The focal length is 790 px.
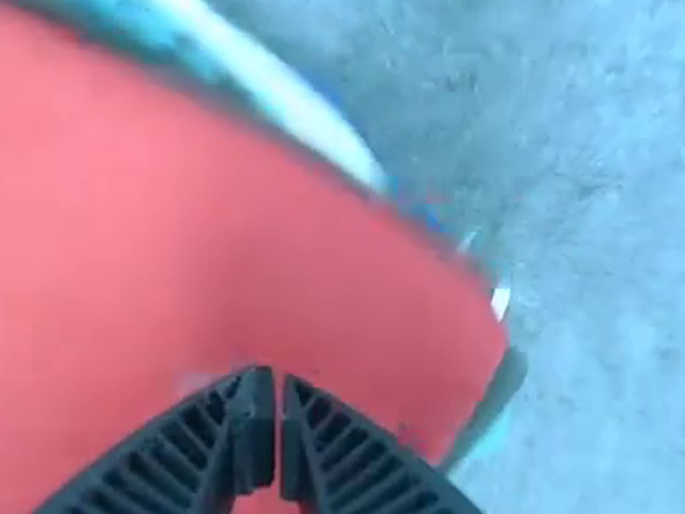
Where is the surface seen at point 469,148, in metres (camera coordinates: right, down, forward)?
(0.043, -0.037, 0.270)

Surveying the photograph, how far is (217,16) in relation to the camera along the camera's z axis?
23.8 centimetres

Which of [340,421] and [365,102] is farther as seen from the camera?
[365,102]

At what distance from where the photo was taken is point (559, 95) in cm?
28.3

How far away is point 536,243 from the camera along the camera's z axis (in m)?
0.281

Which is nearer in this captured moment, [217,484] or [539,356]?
[217,484]

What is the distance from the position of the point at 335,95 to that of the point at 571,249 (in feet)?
0.337

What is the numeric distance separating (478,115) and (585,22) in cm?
5.5

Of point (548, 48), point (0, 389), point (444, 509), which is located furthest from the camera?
point (548, 48)

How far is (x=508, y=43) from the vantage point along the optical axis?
0.902ft

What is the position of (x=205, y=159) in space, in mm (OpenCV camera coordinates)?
(-38, -27, 217)

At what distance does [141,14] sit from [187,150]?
0.148 ft

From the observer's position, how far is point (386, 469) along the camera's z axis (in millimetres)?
106

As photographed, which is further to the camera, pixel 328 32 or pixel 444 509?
pixel 328 32

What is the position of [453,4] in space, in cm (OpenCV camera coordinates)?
(3.7, -8.5, 26.7)

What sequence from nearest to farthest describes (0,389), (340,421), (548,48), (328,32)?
(340,421)
(0,389)
(328,32)
(548,48)

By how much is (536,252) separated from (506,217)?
0.69 inches

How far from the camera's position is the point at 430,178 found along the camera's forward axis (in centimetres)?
26.5

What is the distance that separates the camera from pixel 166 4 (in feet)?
0.758

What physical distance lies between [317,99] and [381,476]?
0.165 meters

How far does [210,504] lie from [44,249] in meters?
0.122

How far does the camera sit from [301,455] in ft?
0.375

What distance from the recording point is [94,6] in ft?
0.738
